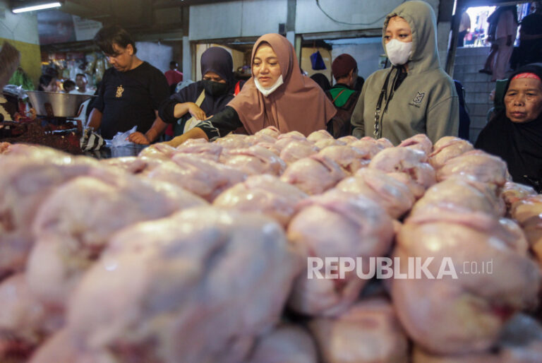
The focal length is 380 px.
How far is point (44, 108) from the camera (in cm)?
191.9
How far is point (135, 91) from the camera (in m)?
2.465
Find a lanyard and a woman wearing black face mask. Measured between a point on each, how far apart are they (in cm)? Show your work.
Lanyard: at (382, 99), depth ≈ 198.0 cm
Woman wearing black face mask: at (202, 92), depth ≈ 243.0 cm
Gap in the image plane ≈ 104.1 cm
Depth gap = 243.0 − 198.0 = 45.0 cm
Distance = √(gap in the image plane² + depth gap²) = √(104.1² + 45.0²) = 113.4 cm
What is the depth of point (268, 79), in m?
1.817
